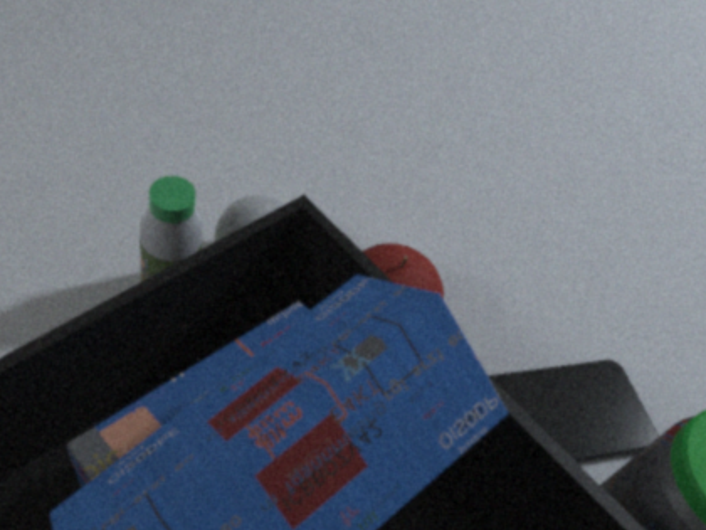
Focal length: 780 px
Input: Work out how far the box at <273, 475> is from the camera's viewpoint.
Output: 30.3 cm
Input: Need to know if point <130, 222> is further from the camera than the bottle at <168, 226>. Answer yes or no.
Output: Yes
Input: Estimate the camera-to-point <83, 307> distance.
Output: 54.5 cm
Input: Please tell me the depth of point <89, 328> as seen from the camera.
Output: 40.9 cm
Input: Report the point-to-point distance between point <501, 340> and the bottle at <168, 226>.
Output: 26.8 cm
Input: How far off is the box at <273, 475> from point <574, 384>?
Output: 33.8 cm
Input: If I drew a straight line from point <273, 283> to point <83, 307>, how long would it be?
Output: 14.1 cm
